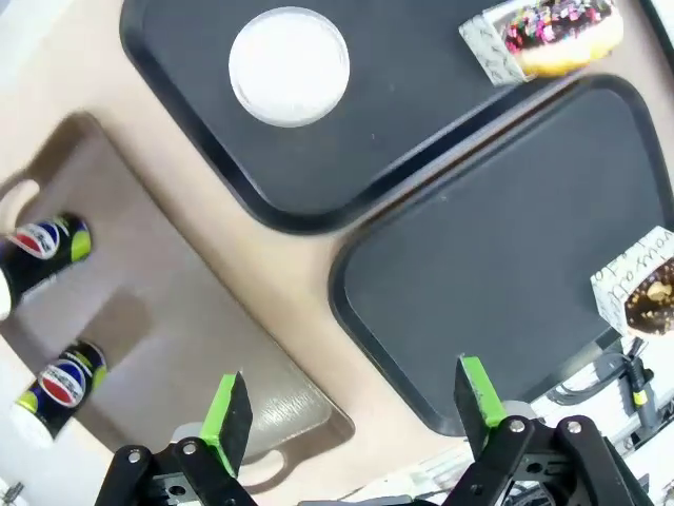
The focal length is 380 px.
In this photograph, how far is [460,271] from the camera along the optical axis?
1.007 feet

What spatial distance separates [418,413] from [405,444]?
0.054 meters

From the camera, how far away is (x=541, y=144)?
0.268 m

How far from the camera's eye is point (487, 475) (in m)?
0.073

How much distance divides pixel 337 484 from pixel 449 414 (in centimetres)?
16.6

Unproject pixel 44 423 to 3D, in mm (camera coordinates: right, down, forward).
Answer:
(-244, 138, 229)

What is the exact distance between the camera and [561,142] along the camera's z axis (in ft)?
0.875

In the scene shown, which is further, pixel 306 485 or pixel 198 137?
pixel 306 485

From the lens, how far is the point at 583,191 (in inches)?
11.07

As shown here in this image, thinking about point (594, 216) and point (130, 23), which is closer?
point (130, 23)

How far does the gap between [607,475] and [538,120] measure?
0.273m

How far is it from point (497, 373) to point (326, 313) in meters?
0.185

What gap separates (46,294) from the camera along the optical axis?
1.026 feet

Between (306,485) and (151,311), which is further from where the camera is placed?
(306,485)

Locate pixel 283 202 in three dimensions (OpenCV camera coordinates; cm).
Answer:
(-4.0, -4.2, 28.5)

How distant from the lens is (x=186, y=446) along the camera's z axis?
0.313 feet

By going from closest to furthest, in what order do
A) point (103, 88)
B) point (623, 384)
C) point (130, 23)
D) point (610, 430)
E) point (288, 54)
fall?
point (288, 54), point (130, 23), point (103, 88), point (623, 384), point (610, 430)

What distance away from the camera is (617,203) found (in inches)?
11.21

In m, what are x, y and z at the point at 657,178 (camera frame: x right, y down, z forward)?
(0.315, -0.078, 0.273)

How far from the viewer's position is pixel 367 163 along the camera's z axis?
27.5cm

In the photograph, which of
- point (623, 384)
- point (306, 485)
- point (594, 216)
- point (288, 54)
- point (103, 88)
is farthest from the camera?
point (623, 384)

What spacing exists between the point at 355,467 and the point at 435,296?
9.10 inches

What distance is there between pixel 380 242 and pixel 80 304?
0.962 ft
